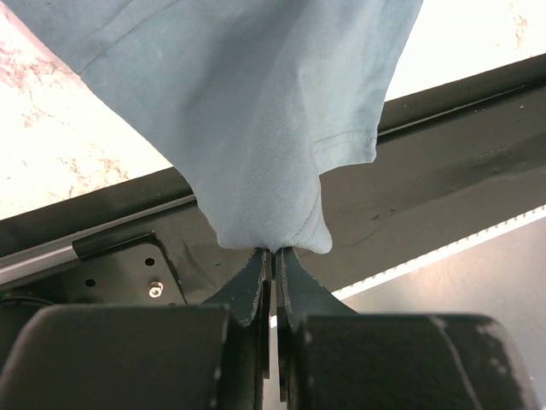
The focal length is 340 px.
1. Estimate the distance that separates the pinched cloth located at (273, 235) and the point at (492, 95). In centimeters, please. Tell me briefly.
Straight line: 23.9 cm.
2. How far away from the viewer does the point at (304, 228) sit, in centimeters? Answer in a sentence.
It's about 14.4 cm away.
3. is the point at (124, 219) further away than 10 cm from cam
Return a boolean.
true
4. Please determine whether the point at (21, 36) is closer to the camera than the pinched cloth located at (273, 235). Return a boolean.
false
